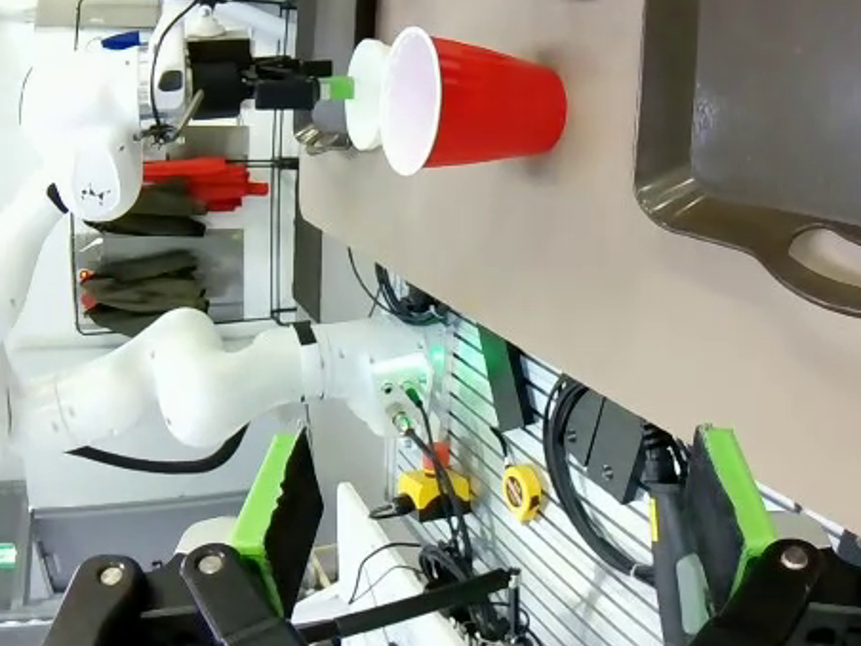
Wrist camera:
the depth at the tray at (764, 145)? (in millimeters)
approx. 322 mm
Longest side of the red cup — how long? (in millimeters)
approx. 128 mm
How much jaw opening does the red cup require? (in millimeters)
approx. 76 mm
